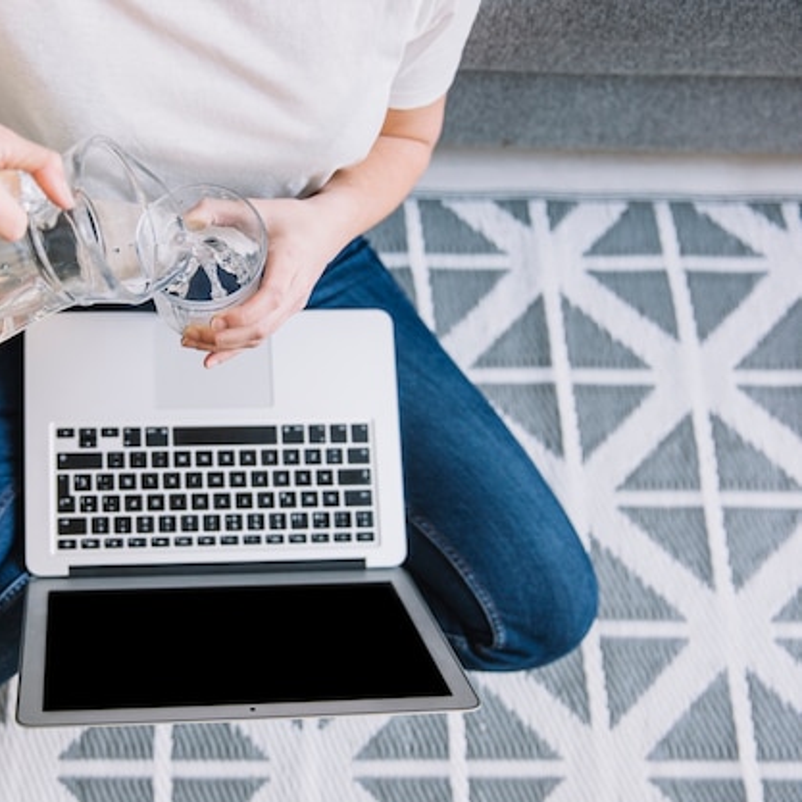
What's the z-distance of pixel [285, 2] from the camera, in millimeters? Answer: 1151
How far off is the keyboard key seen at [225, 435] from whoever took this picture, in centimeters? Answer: 134.4
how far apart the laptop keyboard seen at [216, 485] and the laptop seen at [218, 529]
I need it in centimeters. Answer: 3.7
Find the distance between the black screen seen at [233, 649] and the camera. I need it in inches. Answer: 49.6
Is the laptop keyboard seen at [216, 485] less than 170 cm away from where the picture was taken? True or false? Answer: True
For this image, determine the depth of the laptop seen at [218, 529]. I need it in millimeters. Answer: 1336
